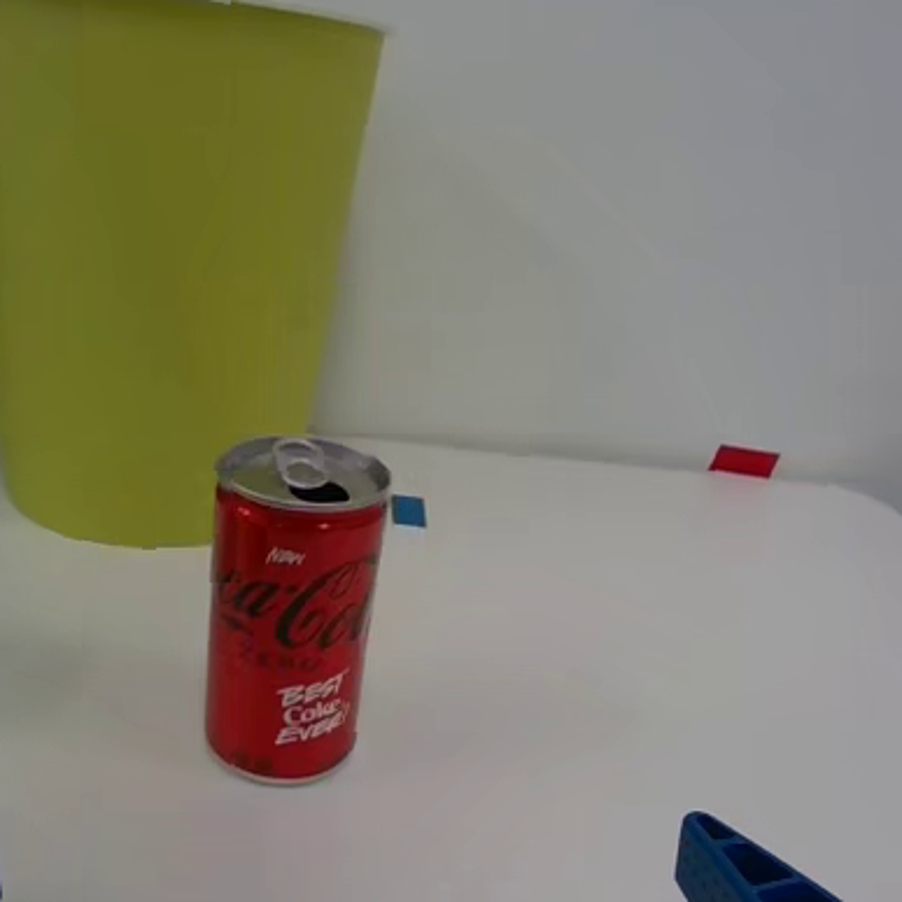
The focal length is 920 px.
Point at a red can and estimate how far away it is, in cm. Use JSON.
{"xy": [297, 548], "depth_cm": 25.9}
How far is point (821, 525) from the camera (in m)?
0.560
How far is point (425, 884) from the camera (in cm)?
27.6
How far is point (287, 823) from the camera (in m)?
0.292
